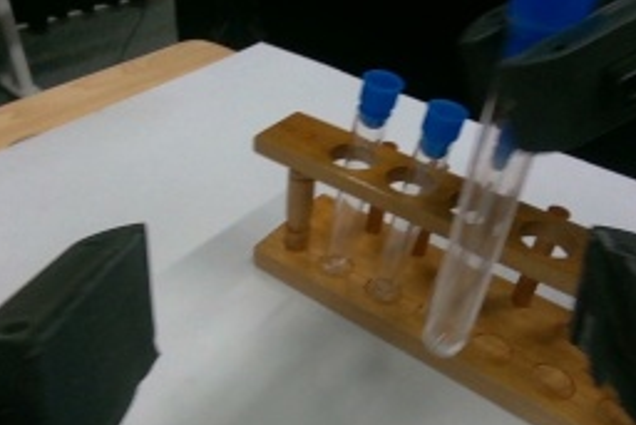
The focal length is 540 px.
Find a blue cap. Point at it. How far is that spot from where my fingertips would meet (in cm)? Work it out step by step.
Where the fingertips would meet: pixel (362, 268), depth ≈ 11.2 cm
Blue cap: pixel (445, 115), depth ≈ 21.0 cm
Forward = object depth − fingertip depth = 21.0 − 11.2 = 9.8 cm
Right of the fingertips ≈ 4.2 cm
Down from the fingertips ≈ -5.4 cm
Straight-line distance = √(forward² + right² + down²) = √(9.8² + 4.2² + (-5.4)²) = 12.0 cm
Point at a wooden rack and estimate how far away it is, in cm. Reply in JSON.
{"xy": [520, 364], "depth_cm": 25.3}
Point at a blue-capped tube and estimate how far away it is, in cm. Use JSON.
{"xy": [552, 3], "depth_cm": 11.0}
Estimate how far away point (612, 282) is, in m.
0.08
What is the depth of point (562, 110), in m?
0.11
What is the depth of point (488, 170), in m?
0.12
